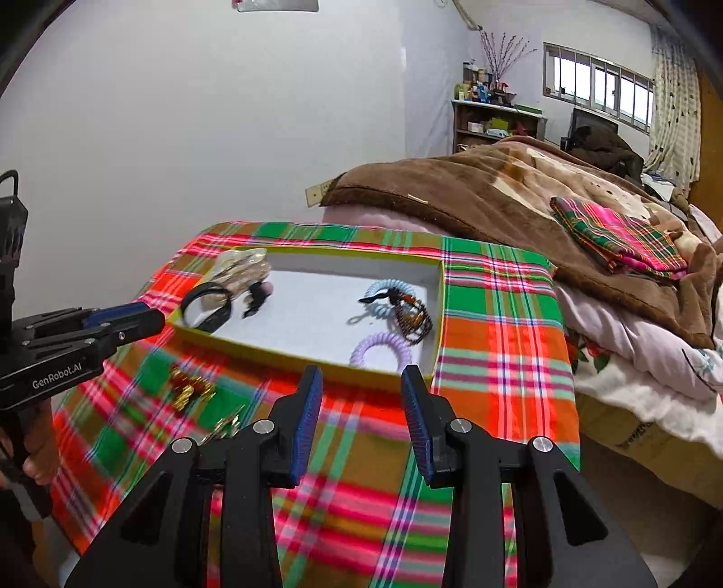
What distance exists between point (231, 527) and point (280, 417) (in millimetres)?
45

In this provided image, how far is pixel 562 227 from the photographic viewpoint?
0.497 m

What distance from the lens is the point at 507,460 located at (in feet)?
0.213

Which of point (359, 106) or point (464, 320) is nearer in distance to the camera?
point (464, 320)

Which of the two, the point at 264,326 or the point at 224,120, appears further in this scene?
the point at 224,120

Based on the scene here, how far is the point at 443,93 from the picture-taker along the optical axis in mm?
1567

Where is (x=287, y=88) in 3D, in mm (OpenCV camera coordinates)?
(-289, -872, 849)

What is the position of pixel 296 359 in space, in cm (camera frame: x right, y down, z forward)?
(-5.0, 4.4, 21.5)

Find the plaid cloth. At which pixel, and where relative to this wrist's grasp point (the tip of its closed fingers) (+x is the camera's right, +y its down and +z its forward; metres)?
(361, 457), offset (0.001, 0.074, 0.051)

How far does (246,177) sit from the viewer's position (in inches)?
36.68

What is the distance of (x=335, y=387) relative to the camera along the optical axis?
0.736 feet

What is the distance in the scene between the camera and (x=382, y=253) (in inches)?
12.14

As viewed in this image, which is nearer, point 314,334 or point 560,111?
point 314,334

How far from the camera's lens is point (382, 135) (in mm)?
1361

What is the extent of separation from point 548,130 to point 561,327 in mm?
2383

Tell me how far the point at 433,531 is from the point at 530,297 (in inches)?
10.23

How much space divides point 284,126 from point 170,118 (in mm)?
476

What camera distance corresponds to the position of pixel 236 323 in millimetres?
288
